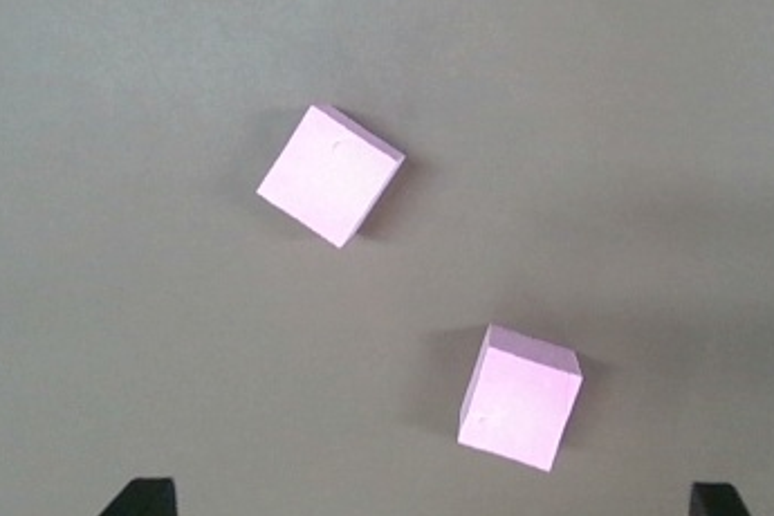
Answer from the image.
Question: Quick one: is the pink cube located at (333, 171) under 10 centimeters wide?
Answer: Yes

